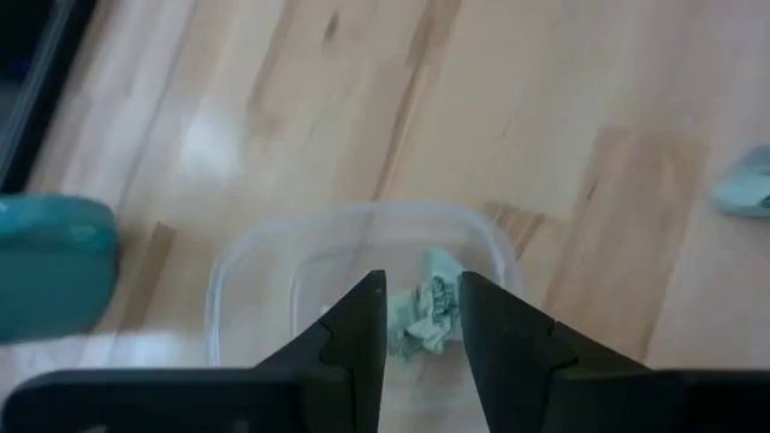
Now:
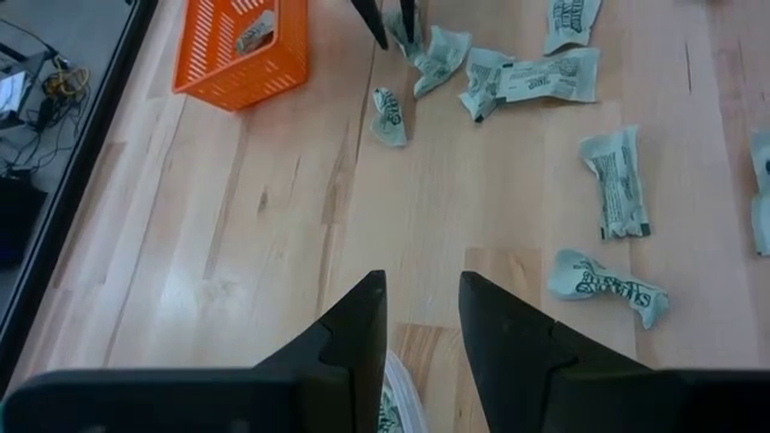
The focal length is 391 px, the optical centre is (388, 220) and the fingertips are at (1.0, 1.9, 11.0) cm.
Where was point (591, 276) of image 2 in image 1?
out of view
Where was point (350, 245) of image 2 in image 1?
[439, 100]
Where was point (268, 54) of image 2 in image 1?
out of view
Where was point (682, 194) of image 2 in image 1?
out of view
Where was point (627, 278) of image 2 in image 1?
out of view
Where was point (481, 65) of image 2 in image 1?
out of view
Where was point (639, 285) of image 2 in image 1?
out of view
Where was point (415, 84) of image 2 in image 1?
out of view
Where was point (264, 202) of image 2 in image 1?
[333, 24]
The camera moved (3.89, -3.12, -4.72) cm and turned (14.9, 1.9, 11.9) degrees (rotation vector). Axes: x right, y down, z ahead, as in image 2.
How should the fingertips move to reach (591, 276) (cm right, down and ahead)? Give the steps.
Match in image 1: out of view, so can't triangulate
Estimated depth ~ 19.4 cm
Right of the camera = (x - centre x) * depth / focal length = (591 - 388) * 19.4 / 391 = 10.1 cm
Down from the camera = (y - centre y) * depth / focal length = (276 - 220) * 19.4 / 391 = 2.8 cm
From the fingertips = (right, down, depth) - fingertips = (10.1, 2.8, 19.4) - (1.0, 1.9, 11.0) = (9.1, 0.9, 8.4) cm
Is that point where the fingertips would close? no
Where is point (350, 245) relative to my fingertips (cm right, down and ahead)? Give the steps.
Match in image 1: (439, 100)
Lens distortion: small
With the camera's turn undone = (439, 100) rotated by (-14.9, -1.9, -11.9) degrees = (410, 199)
Parallax in x = 410 - 350 = 60 px
Pixels from centre = 410 - 388 = 22 px
Depth = (focal length * move right - pixels from centre * move ahead) / parallax = (391 * 3.89 - 22 * (-4.72)) / 60 = (1520.99 - (-103.84)) / 60 = 1624.83 / 60 = 27.1 cm
Right of the camera = (x - centre x) * depth / focal length = (350 - 388) * 27.1 / 391 = -2.6 cm
Down from the camera = (y - centre y) * depth / focal length = (245 - 220) * 27.1 / 391 = 1.7 cm
From the fingertips = (right, down, depth) - fingertips = (-2.6, 1.7, 27.1) - (1.0, 1.9, 11.0) = (-3.6, -0.2, 16.1) cm
Is that point where the fingertips would close? no
